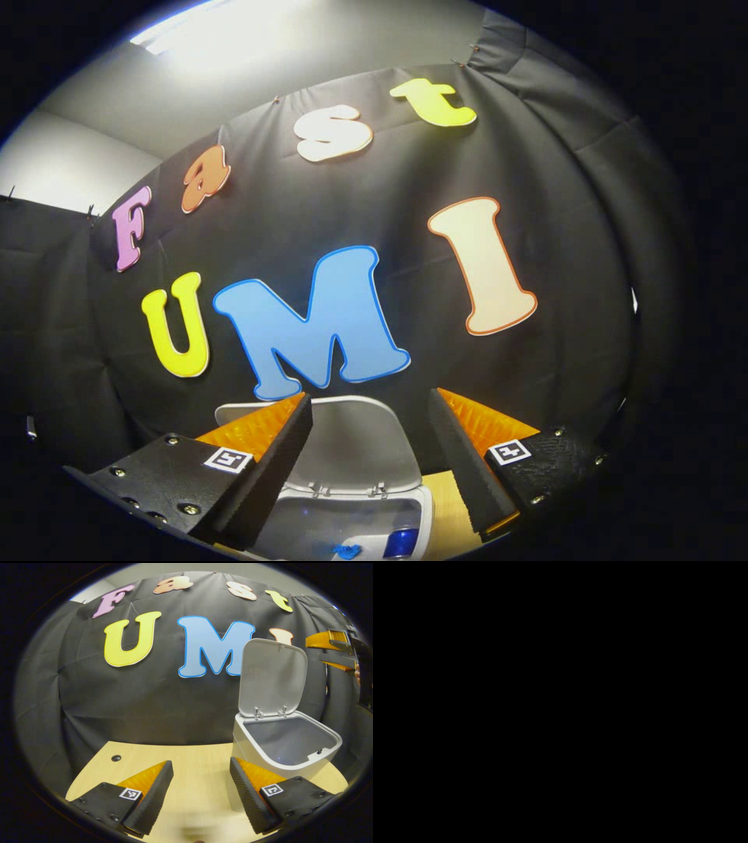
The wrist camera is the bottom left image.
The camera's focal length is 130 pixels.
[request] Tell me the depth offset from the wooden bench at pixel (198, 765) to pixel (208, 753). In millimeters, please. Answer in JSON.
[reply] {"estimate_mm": 80}
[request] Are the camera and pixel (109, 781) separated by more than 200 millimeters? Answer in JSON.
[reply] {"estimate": true}
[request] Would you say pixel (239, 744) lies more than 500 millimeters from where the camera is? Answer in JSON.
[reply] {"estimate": false}
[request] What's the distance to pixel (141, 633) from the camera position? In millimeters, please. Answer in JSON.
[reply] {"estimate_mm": 477}
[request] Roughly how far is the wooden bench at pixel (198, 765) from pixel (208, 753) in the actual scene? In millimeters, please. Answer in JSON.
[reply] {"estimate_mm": 106}
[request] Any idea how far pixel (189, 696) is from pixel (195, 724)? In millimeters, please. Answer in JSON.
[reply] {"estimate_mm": 163}
